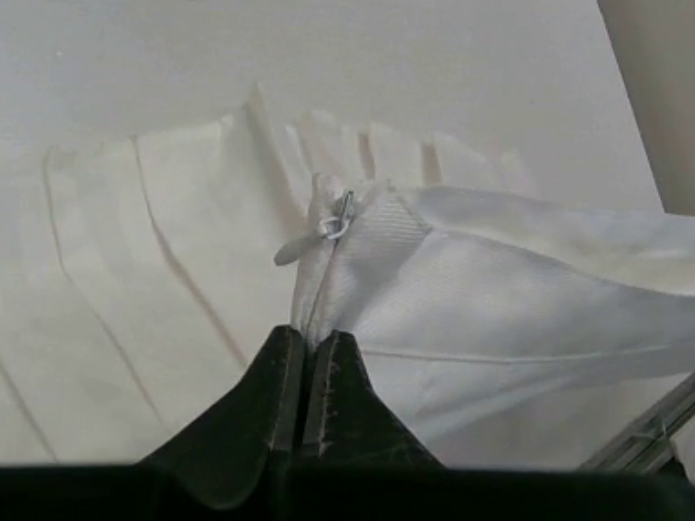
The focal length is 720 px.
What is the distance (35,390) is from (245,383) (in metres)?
0.24

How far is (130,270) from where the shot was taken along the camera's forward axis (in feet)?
1.14

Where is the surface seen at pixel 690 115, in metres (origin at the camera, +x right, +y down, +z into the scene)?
(0.362, -0.153, 0.755)

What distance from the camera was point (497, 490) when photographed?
0.108ft

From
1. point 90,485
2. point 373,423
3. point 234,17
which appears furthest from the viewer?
point 234,17

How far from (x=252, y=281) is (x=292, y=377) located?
0.28 m

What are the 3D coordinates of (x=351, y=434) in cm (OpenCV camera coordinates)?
(0.0, 2.2, 8.8)

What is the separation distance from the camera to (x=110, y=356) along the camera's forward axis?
334 mm

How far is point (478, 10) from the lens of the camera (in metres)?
0.60

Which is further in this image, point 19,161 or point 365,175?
point 365,175

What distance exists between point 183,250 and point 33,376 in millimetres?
97

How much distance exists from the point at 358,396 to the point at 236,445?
0.077ft

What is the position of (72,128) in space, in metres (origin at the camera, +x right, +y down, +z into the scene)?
(-0.134, -0.064, 0.347)

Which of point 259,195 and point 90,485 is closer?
point 90,485

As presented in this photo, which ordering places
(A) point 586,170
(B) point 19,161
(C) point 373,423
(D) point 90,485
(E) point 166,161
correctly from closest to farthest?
1. (D) point 90,485
2. (C) point 373,423
3. (B) point 19,161
4. (E) point 166,161
5. (A) point 586,170

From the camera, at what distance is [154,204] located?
1.194 ft

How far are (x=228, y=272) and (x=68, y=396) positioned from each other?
0.346ft

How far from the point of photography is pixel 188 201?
0.38 metres

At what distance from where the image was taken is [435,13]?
22.16 inches

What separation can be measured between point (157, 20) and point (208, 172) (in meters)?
0.09

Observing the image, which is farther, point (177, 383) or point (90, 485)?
point (177, 383)

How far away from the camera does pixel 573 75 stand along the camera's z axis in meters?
0.69

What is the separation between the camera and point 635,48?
0.78m
